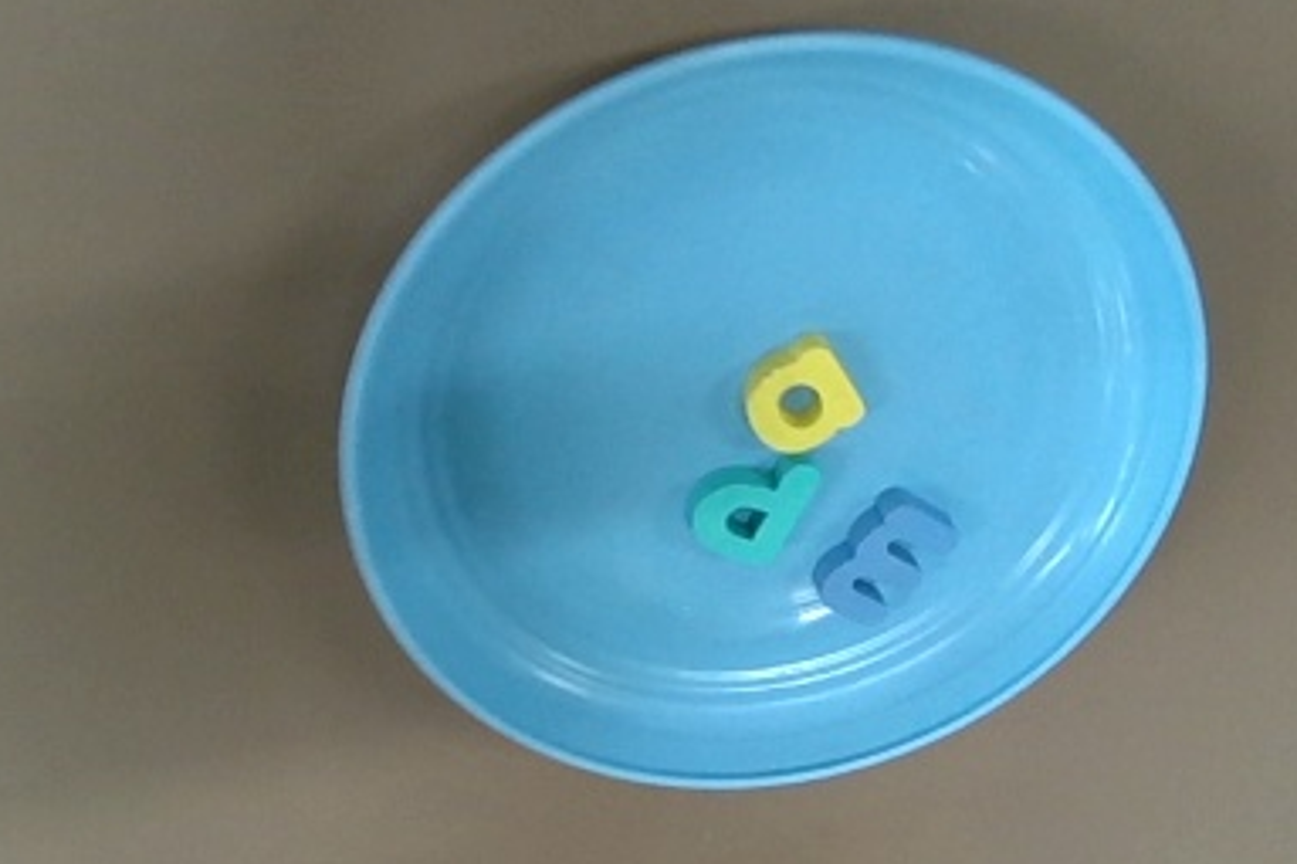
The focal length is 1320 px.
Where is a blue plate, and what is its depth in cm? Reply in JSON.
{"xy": [885, 194], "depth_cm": 28.2}
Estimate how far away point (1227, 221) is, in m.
0.302
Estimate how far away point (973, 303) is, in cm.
29.9
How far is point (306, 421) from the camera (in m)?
0.308
